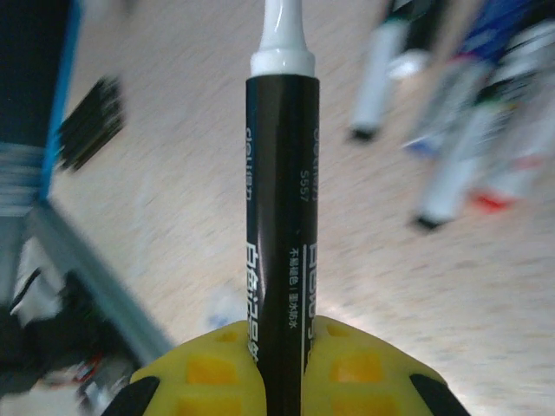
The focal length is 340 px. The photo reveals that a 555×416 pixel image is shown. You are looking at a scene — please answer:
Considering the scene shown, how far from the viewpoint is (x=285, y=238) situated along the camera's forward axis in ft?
0.221

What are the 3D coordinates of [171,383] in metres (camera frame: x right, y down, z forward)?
(-0.020, 0.031, 0.061)

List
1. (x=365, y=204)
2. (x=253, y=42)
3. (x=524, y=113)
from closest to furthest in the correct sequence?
(x=524, y=113) → (x=365, y=204) → (x=253, y=42)

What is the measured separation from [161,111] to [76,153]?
16.7cm

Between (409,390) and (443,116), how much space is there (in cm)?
13.9

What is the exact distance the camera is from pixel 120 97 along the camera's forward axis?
0.395 m

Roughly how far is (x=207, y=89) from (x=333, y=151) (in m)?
0.142

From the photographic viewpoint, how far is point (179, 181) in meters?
0.320

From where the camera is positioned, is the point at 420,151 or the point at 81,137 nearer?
the point at 420,151

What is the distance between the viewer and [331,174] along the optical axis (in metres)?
0.218

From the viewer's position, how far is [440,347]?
0.175m

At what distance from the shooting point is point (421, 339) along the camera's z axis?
0.181 m

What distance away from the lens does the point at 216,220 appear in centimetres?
28.5

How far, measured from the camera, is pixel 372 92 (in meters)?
0.187

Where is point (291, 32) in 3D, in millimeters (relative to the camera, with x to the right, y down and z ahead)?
(2, -34, 64)

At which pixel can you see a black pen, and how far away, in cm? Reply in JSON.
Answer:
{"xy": [282, 217], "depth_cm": 6.7}

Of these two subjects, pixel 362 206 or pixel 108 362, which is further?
pixel 108 362

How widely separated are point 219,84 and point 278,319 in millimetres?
257
